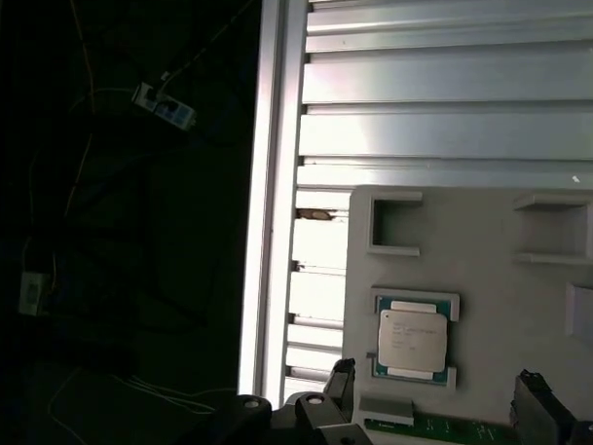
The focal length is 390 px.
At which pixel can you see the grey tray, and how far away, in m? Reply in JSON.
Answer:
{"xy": [487, 286], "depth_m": 0.251}

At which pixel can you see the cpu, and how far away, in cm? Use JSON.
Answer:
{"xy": [414, 339], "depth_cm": 24.7}

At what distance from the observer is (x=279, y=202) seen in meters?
0.295

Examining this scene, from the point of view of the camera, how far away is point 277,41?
30.0 cm

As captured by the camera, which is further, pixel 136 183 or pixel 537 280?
pixel 136 183

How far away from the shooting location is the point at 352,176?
0.283m

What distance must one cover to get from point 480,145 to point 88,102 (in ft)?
4.427

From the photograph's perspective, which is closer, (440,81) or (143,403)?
(440,81)

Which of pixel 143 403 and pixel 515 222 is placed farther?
pixel 143 403

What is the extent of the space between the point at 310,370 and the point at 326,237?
101 mm

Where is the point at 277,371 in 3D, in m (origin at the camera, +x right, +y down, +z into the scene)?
(-0.014, 0.112, 0.287)

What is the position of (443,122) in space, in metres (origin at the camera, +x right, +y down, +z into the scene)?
(0.103, -0.070, 0.270)

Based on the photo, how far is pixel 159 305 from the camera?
3.844 feet

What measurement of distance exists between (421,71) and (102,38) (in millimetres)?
1334

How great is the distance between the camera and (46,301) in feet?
4.195

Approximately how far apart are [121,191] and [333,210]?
1.109 m

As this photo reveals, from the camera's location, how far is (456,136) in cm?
26.7

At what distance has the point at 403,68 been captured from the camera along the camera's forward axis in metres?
0.279

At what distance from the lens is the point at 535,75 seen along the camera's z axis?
10.10 inches
